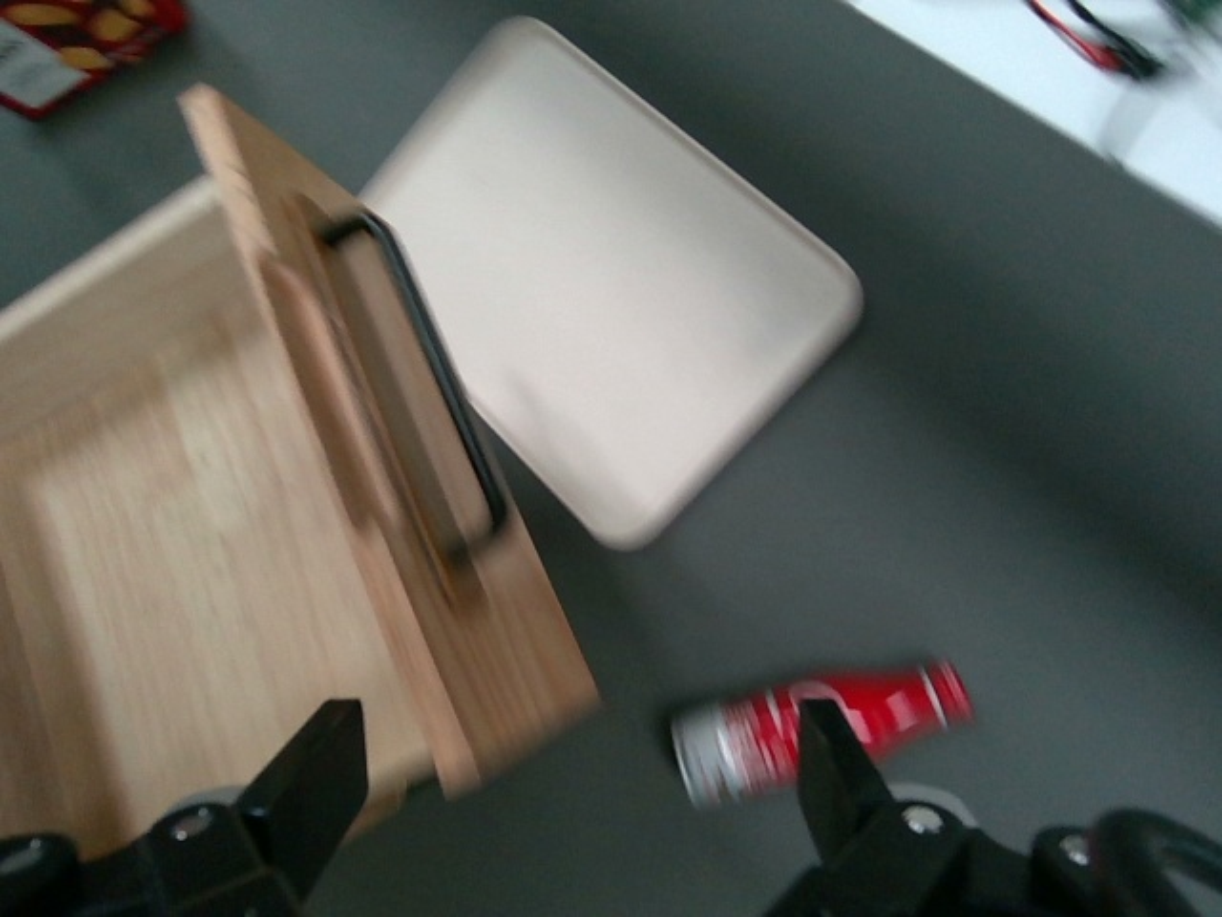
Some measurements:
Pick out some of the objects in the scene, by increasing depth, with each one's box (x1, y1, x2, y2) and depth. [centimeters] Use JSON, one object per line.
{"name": "wooden drawer", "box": [0, 88, 596, 856], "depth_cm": 37.0}
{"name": "red bottle", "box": [672, 661, 972, 806], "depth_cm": 48.1}
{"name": "beige tray", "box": [363, 19, 861, 548], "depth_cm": 56.4}

